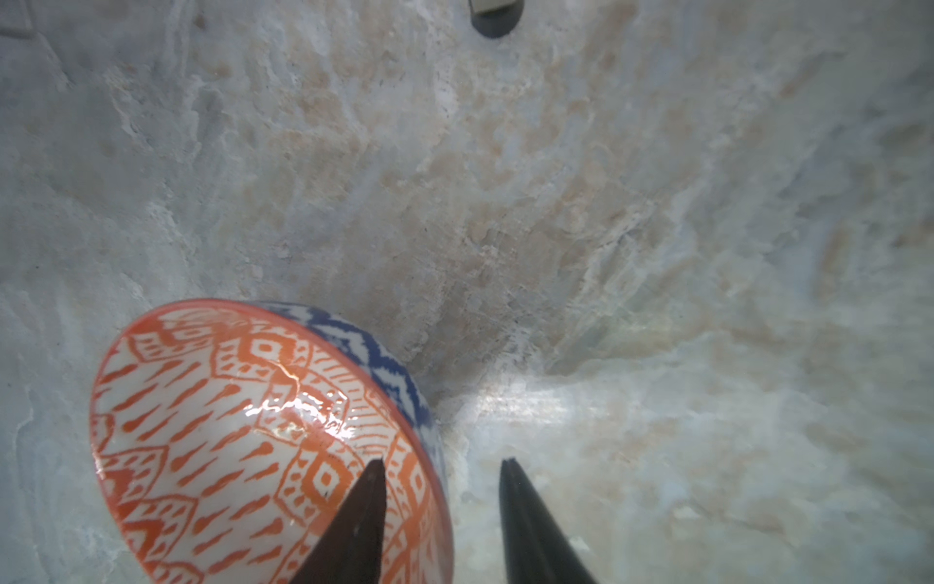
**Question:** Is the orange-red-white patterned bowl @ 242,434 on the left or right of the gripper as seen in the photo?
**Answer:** With respect to the fingers, the orange-red-white patterned bowl @ 242,434 is located on the left.

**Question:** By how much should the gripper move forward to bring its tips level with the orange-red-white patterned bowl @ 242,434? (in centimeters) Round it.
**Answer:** The forward distance from the fingertips along the tool axis to the orange-red-white patterned bowl @ 242,434 is 3 cm.

